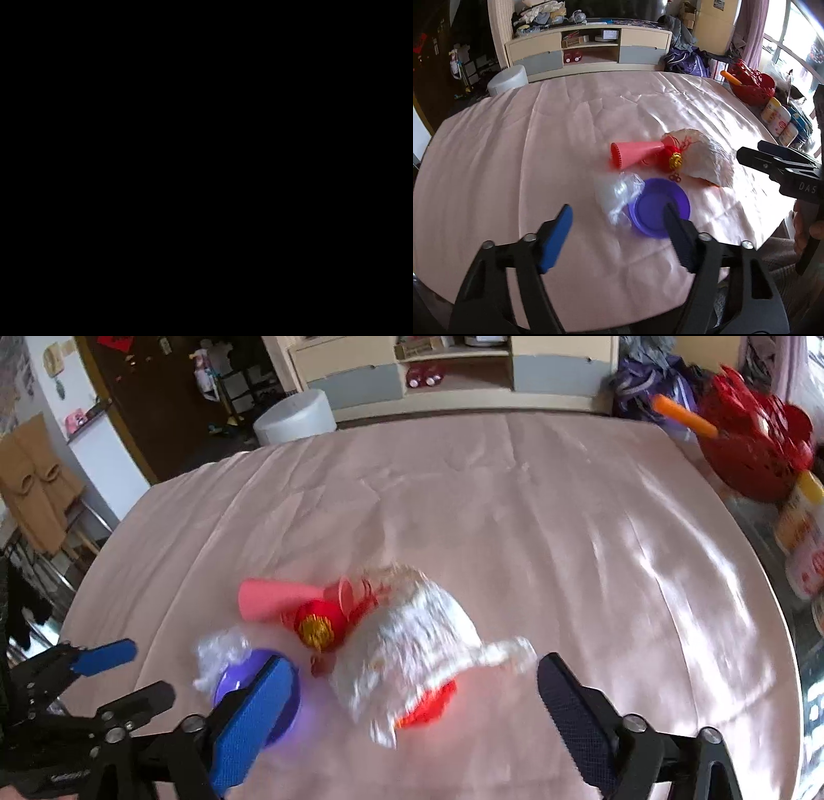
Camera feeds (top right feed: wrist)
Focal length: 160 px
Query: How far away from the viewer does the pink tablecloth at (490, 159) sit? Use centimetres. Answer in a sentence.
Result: The depth is 20.4 cm.
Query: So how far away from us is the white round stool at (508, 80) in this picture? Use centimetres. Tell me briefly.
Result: Depth: 72.7 cm.
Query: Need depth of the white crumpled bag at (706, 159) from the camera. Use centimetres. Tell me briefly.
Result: Roughly 19.2 cm.
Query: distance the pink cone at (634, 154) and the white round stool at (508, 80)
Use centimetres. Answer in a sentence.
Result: It comes to 105.9 cm.
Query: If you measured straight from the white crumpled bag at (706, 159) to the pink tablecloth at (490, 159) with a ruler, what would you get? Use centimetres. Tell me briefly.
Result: Around 33.7 cm, point to point.
